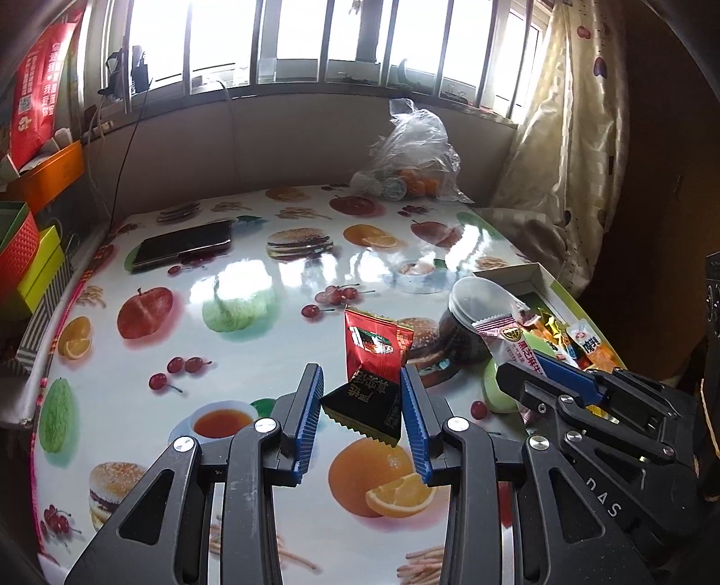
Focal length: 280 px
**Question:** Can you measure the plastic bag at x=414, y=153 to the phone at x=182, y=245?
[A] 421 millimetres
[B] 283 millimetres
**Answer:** A

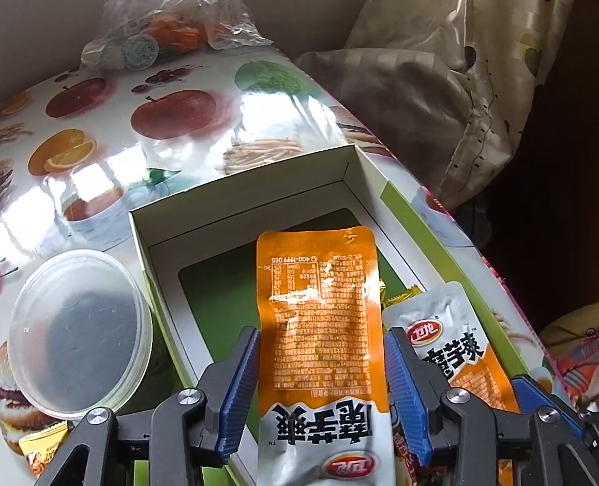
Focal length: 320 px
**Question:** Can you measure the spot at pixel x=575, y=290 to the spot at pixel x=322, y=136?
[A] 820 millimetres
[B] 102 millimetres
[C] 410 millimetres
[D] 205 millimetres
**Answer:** A

